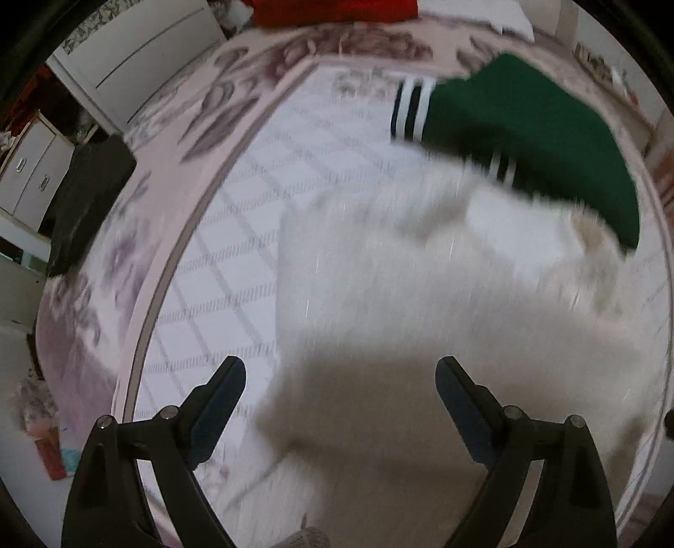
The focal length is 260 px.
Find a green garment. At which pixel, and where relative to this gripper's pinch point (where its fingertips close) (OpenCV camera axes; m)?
(526, 135), offset (0.199, -0.196, 0.054)

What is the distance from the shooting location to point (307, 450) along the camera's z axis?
0.640 ft

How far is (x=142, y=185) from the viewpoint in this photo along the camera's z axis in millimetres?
357

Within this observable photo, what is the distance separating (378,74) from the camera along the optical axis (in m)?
0.349

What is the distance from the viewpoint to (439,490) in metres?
0.165

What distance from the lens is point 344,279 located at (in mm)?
240

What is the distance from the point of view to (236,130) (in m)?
0.344

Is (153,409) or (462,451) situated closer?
(462,451)

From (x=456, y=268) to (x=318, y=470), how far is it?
0.225 meters

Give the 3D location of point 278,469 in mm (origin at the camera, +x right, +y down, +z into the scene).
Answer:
(-57, 170, 191)

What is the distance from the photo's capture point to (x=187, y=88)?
478 mm

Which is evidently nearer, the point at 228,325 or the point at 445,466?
the point at 445,466

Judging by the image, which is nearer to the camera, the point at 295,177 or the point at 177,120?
the point at 295,177

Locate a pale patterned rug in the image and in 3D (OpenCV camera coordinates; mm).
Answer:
(236, 202), at (-129, -105, 293)

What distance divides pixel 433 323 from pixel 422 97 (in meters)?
0.244

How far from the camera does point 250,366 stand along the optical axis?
0.234m

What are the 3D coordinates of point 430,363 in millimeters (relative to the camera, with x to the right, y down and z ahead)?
(78, 67, 206)

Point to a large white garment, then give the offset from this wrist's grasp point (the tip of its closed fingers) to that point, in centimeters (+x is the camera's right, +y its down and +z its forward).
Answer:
[421,295], offset (7.4, -2.7, 9.3)

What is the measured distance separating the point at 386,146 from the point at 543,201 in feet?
0.676

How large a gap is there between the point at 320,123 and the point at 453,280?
28.0 cm
